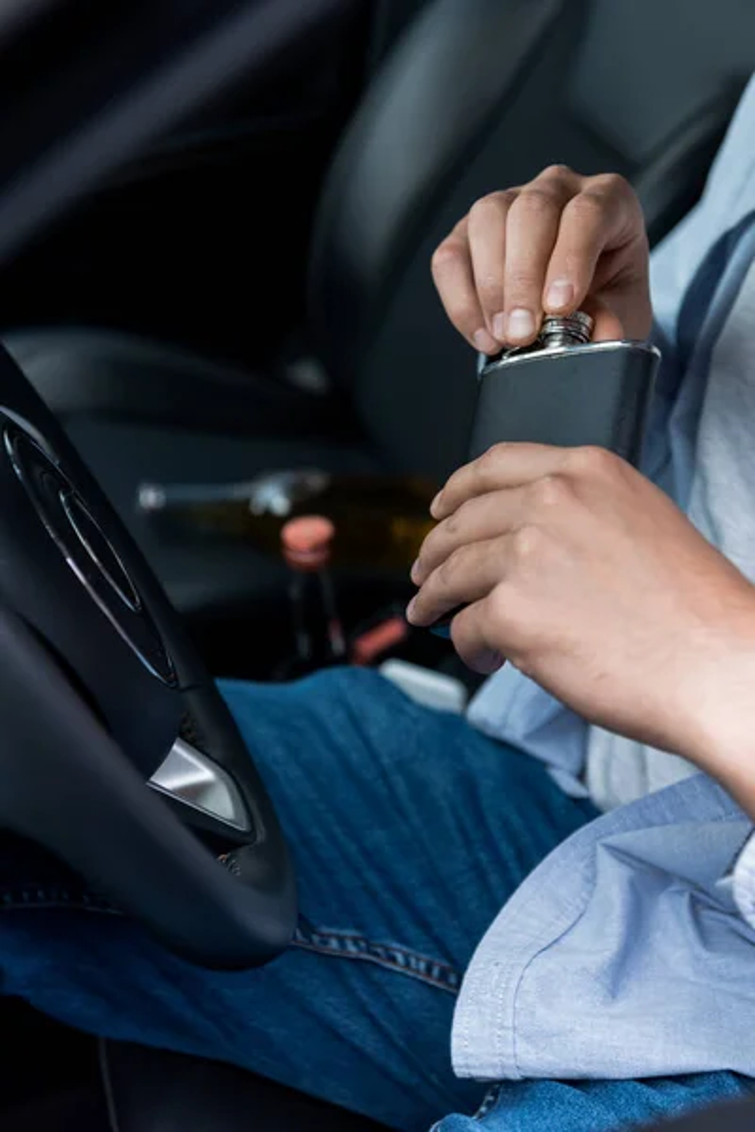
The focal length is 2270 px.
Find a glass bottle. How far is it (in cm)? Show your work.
Pixel: (312, 597)
Edge pixels: (308, 516), (316, 670)
Size in the image = sqrt((316 - 308)**2 + (670 - 516)**2) = 154 px
Physical size ~ 9.5 cm
Distance from the camera = focal length * physical size / size in the image = 2270 * 9.5 / 154 = 140.0 cm
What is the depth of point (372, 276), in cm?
142.3
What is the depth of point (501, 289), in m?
0.970
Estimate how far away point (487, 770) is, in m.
1.151
